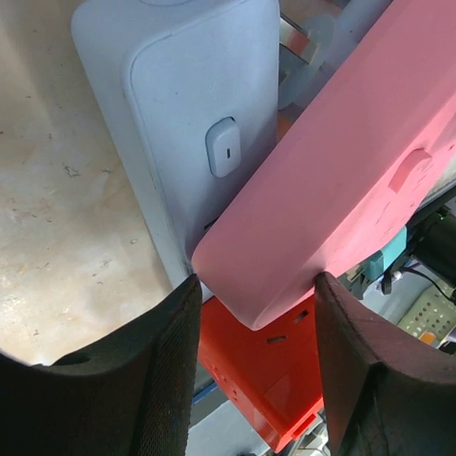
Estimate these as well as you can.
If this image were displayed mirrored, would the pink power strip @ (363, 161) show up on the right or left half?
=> Left.
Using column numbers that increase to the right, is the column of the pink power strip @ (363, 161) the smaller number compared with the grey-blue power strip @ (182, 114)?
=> No.
